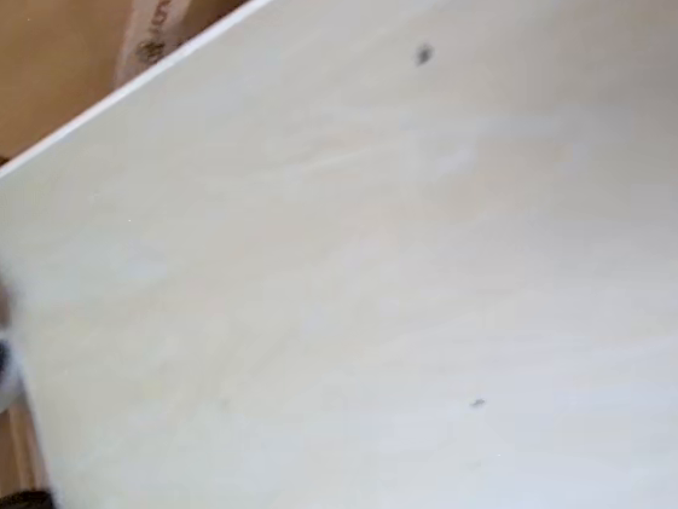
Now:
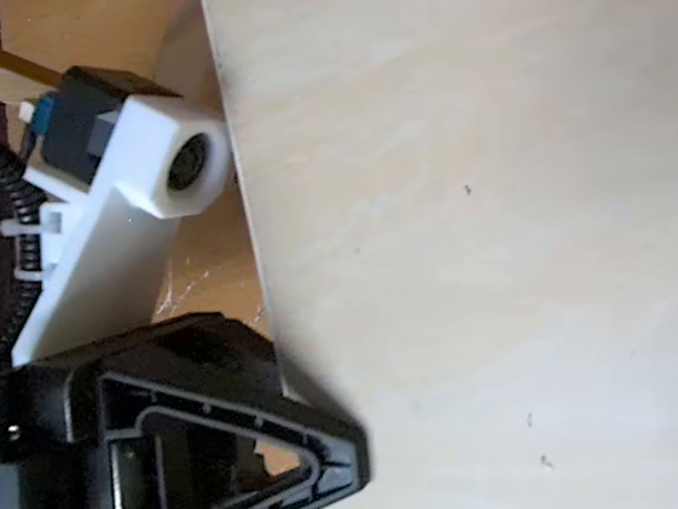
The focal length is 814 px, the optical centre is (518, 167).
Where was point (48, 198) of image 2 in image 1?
moved
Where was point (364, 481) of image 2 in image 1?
moved
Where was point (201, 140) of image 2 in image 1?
moved
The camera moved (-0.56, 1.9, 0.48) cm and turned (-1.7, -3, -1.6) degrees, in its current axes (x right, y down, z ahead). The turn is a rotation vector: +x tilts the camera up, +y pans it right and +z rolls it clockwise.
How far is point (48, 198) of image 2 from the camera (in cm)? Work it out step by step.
Same point in image 1: it moved, so can't triangulate
Estimated depth ≈ 24.8 cm
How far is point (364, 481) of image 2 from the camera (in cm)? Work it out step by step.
Same point in image 1: it moved, so can't triangulate
Estimated depth ≈ 23.7 cm
